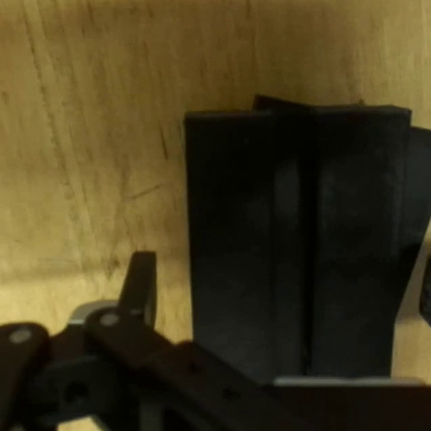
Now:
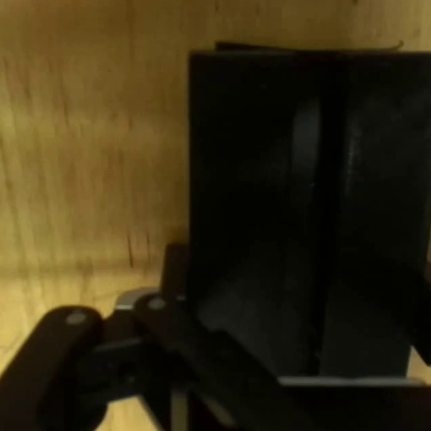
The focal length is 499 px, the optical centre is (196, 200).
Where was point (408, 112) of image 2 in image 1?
moved
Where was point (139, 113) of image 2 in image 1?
[156, 3]
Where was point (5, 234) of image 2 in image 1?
[44, 141]
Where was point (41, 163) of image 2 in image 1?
[71, 64]
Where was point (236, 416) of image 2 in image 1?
on the gripper
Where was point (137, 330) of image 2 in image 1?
on the gripper
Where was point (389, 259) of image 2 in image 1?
moved
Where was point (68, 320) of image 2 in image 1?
on the gripper
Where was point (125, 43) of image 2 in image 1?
out of view
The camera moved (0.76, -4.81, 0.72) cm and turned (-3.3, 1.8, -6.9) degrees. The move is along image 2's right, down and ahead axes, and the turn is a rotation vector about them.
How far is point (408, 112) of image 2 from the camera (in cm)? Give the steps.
Same point in image 1: it moved, so can't triangulate
Depth ≈ 12.2 cm
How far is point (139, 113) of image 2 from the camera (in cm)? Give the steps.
Same point in image 1: (156, 3)
Lens distortion: small
Corrected for the turn = (156, 3) rotated by (3.3, -1.8, 6.9) degrees = (165, -36)
Parallax in y = -36 - 113 = -149 px
Pixels from centre = -36 - 200 = -236 px
Depth = (focal length * move down - pixels from centre * move ahead) / parallax = (499 * (-4.81) - (-236) * 0.72) / (-149) = (-2400.19 - (-169.92)) / (-149) = -2230.27 / (-149) = 15.0 cm
